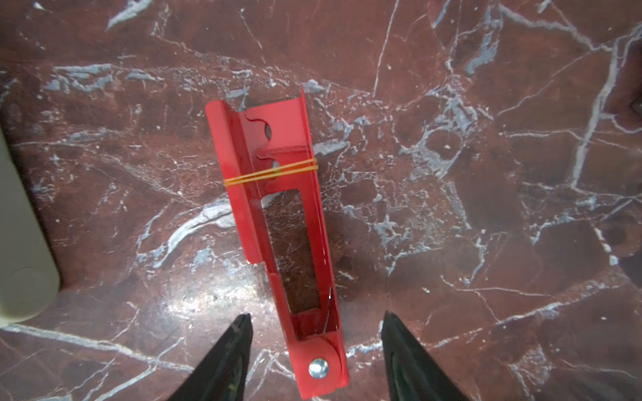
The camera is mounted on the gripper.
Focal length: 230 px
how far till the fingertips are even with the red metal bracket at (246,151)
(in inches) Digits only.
2.1

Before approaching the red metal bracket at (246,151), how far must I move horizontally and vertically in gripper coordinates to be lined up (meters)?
left: 0.038; up: 0.055

